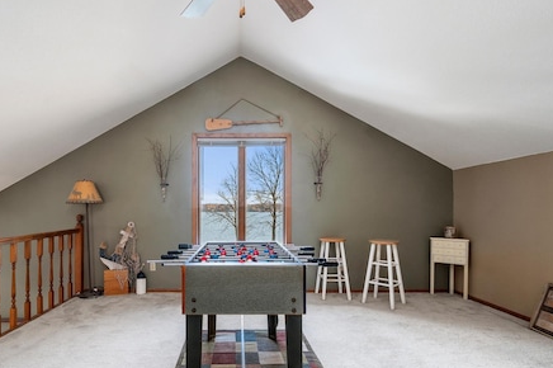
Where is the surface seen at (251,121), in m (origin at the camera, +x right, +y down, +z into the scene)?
(-0.33, -0.78, 4.71)

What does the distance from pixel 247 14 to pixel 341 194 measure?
7.72ft

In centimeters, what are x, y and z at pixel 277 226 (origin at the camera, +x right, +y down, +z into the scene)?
(-1, 54, 474)

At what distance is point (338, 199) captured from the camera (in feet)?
15.6

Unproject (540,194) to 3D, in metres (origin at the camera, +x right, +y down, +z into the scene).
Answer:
(2.34, 0.10, 3.64)

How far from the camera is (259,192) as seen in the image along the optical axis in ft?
15.6

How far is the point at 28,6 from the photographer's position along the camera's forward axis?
6.86 feet

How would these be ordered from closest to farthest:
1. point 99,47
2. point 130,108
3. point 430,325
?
point 99,47, point 430,325, point 130,108

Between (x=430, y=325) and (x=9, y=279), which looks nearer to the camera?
(x=430, y=325)

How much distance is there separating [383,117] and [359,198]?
102 cm

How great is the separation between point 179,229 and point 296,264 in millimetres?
2994

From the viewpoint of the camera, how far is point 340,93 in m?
4.31

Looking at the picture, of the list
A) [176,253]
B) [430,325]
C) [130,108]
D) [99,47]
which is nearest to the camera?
[176,253]

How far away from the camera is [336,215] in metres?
4.74

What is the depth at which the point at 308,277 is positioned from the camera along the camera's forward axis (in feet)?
15.2

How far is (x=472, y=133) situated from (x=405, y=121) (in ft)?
2.14

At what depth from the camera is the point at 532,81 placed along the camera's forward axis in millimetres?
2722

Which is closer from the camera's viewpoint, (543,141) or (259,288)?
(259,288)

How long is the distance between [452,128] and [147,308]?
355cm

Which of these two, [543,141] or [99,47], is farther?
[543,141]

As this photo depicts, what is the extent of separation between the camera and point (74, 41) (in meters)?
2.60

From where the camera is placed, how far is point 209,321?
2897mm

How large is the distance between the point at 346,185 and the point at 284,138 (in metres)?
0.97
